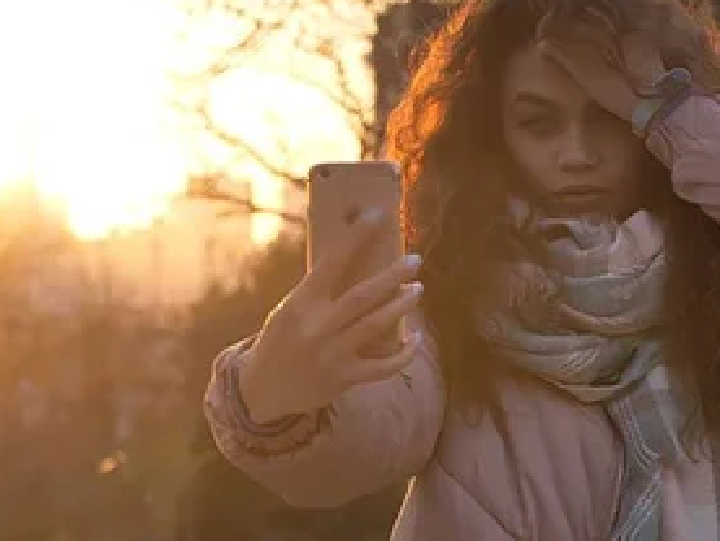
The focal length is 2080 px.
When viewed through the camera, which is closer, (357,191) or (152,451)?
(357,191)

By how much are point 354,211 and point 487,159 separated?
0.66m

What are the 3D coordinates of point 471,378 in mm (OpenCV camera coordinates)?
(161, 155, 2995)

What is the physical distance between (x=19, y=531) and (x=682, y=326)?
262 inches

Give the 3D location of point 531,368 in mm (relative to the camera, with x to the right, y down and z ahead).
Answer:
(244, 139, 2953)

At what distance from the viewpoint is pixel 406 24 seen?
10.3m

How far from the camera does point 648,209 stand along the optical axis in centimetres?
314

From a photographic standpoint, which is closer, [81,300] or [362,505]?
[362,505]

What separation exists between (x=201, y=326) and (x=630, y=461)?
16798mm

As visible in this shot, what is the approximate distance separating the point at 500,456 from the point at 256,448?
38cm

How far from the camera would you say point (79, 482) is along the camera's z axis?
11.7m

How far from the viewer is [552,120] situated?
312 centimetres

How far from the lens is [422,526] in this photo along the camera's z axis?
2978 millimetres

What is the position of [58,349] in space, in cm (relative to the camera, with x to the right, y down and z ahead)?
(-363, 96, 2540)

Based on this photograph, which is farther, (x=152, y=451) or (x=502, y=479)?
(x=152, y=451)

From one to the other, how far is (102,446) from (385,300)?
47.2ft

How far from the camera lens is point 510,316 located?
9.82 feet

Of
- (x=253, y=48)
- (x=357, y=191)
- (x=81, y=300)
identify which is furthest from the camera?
(x=81, y=300)

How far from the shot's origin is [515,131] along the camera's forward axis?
3158 mm

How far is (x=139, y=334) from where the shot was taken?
1040 inches

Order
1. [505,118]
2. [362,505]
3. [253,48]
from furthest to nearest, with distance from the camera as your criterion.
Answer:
[362,505], [253,48], [505,118]

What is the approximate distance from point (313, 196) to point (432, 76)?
0.78 metres

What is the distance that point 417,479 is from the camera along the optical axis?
305 cm
